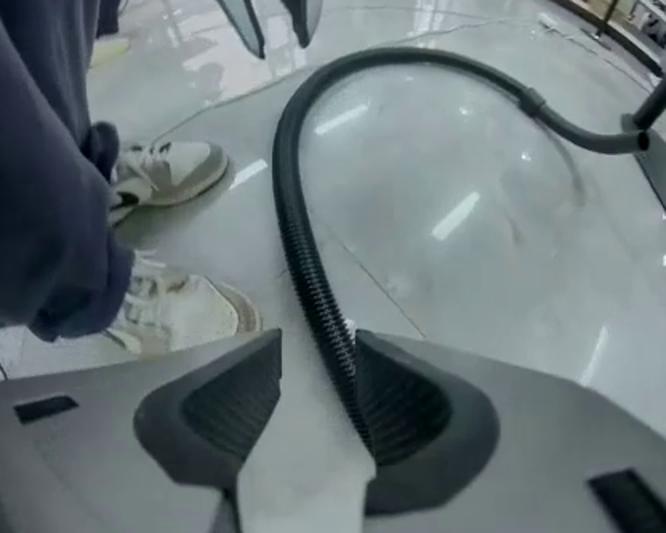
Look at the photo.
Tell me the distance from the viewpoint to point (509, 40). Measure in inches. Depth: 20.4 in.
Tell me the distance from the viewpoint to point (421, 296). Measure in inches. Depth: 10.7 in.
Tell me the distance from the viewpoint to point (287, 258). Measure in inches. Depth: 10.5 in.
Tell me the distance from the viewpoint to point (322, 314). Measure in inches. Depth: 9.6 in.
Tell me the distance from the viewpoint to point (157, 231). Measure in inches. Depth: 11.5 in.
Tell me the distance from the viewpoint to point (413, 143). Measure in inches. Depth: 13.3 in.
